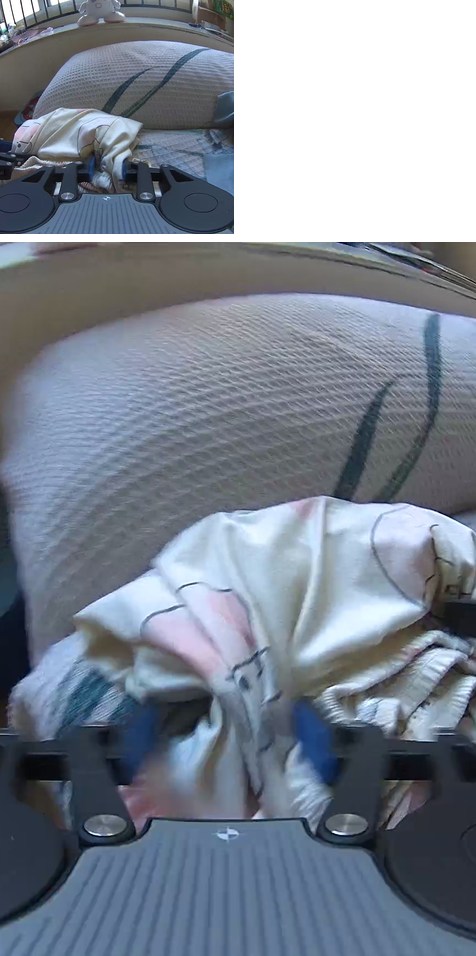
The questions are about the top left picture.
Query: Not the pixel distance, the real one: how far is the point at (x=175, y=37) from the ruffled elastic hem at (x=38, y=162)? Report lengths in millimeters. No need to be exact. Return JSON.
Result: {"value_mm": 551}
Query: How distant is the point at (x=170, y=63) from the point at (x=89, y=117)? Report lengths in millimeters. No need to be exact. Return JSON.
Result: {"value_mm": 196}
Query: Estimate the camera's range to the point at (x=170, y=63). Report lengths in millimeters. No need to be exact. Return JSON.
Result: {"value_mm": 239}
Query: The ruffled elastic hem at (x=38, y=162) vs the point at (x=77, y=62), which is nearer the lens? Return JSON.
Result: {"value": "ruffled elastic hem at (x=38, y=162)"}
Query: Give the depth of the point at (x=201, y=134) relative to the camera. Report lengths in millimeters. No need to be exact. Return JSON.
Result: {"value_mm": 191}
